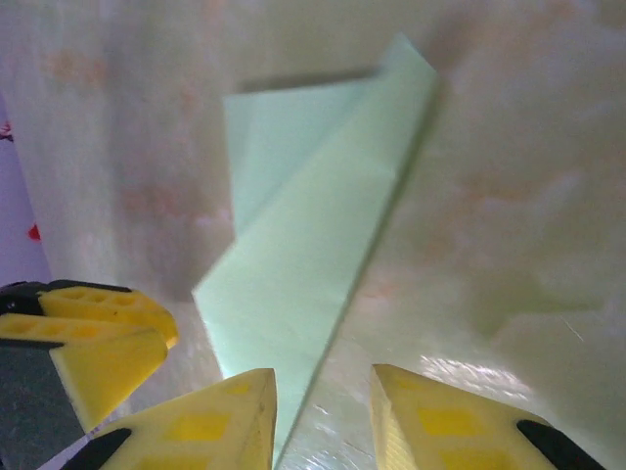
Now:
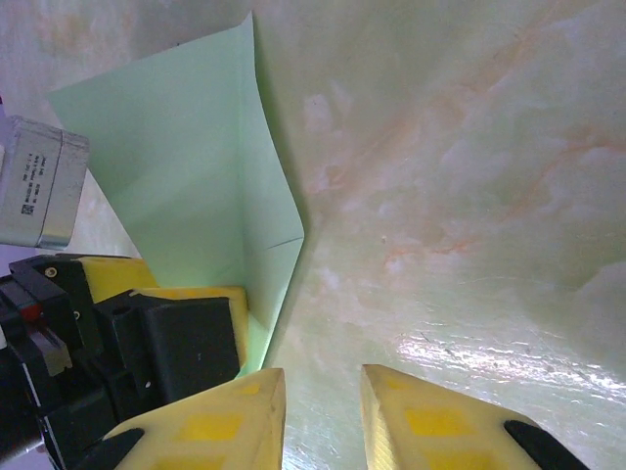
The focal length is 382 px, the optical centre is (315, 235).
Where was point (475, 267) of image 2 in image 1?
[401, 313]
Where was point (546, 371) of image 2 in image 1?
hidden
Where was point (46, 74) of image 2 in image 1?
[44, 117]
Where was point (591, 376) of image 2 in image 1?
hidden
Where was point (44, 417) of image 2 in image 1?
out of view
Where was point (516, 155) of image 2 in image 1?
[423, 202]
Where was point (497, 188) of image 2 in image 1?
[410, 234]
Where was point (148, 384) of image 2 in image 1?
moved
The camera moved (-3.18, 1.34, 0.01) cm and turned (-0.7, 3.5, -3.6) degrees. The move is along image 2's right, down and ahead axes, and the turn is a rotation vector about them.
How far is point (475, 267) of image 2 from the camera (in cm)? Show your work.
Same point in image 1: (401, 313)
Lens distortion: small
With the camera's turn undone = (401, 313) rotated by (0.7, -3.5, 3.6) degrees = (372, 312)
Shift in x = 372 - 475 = -103 px
Pixels from centre = 372 - 315 = 57 px
Depth = (focal length * move right - pixels from centre * move ahead) / shift = (382 * (-3.18) - 57 * 0.01) / (-103) = (-1214.76 - 0.57) / (-103) = -1215.33 / (-103) = 11.8 cm
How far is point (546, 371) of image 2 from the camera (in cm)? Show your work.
Same point in image 1: hidden, so can't triangulate
Estimated depth ≈ 10.7 cm
